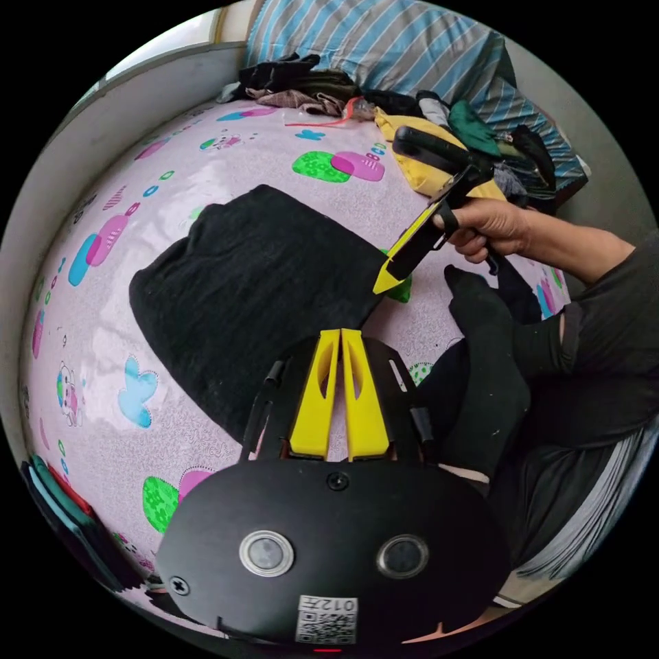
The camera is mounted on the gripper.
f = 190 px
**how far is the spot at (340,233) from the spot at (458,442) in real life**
approx. 13.2 inches

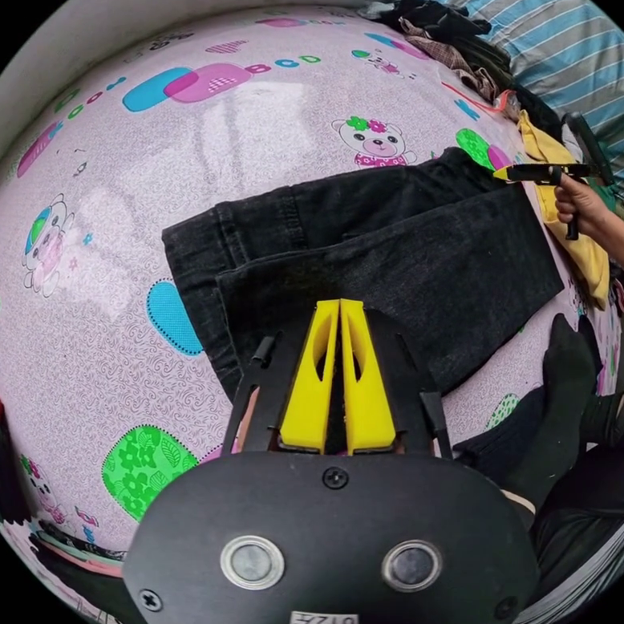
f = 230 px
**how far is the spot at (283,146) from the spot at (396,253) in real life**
approx. 7.7 inches

